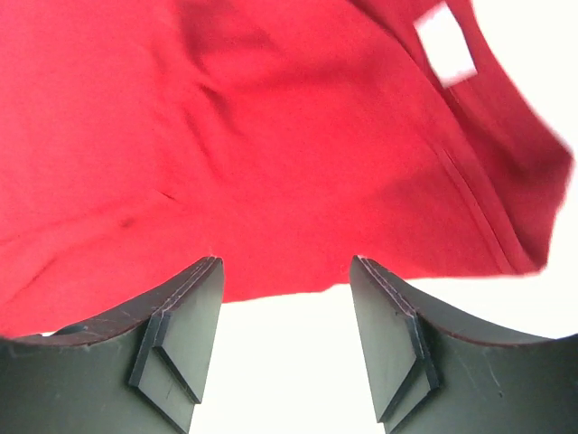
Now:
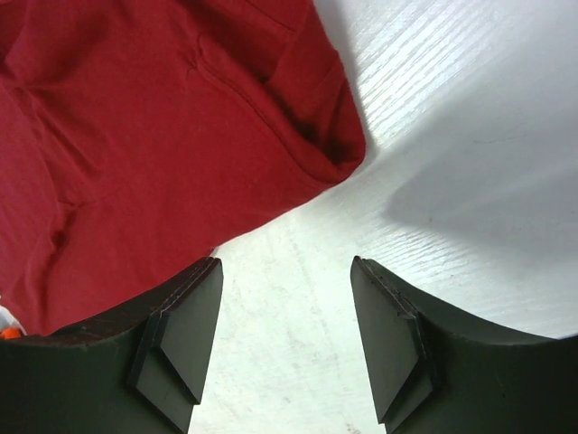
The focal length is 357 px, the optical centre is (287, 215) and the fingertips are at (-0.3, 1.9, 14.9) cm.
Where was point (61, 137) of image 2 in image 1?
[199, 135]
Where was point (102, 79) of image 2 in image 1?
[297, 109]
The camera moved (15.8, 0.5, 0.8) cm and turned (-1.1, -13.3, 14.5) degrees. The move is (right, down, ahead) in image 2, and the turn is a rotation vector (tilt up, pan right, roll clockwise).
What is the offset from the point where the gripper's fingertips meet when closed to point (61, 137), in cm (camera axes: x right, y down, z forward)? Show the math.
In image 1: (199, 135)
Lens distortion: small
With the camera's turn undone = (199, 135) rotated by (1.1, 13.3, -14.5) degrees = (265, 144)
Disparity in x = 265 - 61 = 204 px
Pixels from centre = 265 - 287 = -22 px
Depth = (focal length * move right - pixels from centre * move ahead) / disparity = (357 * 15.8 - (-22) * 0.8) / 204 = (5640.6 - (-17.6)) / 204 = 5658.2 / 204 = 27.7 cm
Right of the camera ~ -17.7 cm
Down from the camera ~ -6.1 cm
From the fingertips = (right, down, depth) - fingertips = (-17.7, -6.1, 27.7) - (-0.3, 1.9, 14.9) = (-17.4, -8.0, 12.8) cm
Would closing now pinch that exact spot? no
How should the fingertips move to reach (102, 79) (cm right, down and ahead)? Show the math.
In image 1: (297, 109)
Lens distortion: small
With the camera's turn undone = (297, 109) rotated by (1.1, 13.3, -14.5) degrees = (352, 89)
Disparity in x = 352 - 102 = 250 px
Pixels from centre = 352 - 287 = 65 px
Depth = (focal length * move right - pixels from centre * move ahead) / disparity = (357 * 15.8 - 65 * 0.8) / 250 = (5640.6 - 52) / 250 = 5588.6 / 250 = 22.4 cm
Right of the camera ~ -11.7 cm
Down from the camera ~ -8.7 cm
From the fingertips = (right, down, depth) - fingertips = (-11.7, -8.7, 22.4) - (-0.3, 1.9, 14.9) = (-11.4, -10.6, 7.5) cm
Would closing now pinch that exact spot? no
